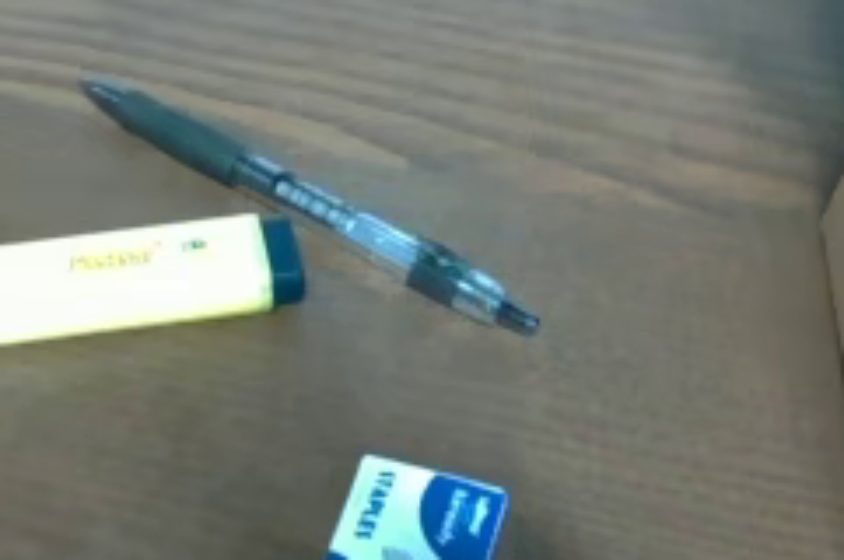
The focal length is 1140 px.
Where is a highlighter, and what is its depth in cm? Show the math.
Position in the image: (50, 285)
Edges: (39, 241), (51, 341)
Span in pixels = √((51 - 39)² + (341 - 241)²) = 101 px
Physical span ≈ 2.4 cm
Depth = focal length × physical span / span in pixels = 1140 × 2.4 / 101 = 27.1 cm
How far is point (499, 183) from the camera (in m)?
0.31
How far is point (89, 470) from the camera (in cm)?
24.8
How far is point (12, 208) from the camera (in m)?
0.30
